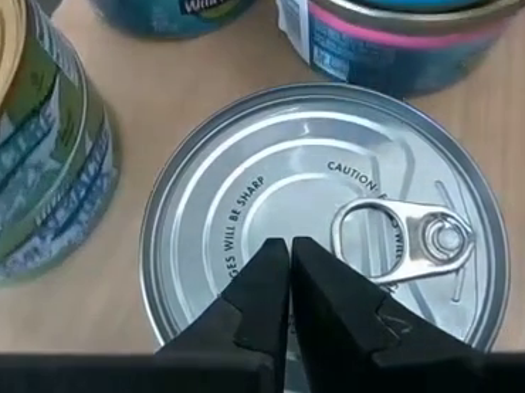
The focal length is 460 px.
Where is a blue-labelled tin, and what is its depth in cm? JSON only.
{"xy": [403, 53], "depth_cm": 13.5}
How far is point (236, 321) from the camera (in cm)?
6.6
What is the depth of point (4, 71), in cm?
10.0
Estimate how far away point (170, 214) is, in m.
0.134
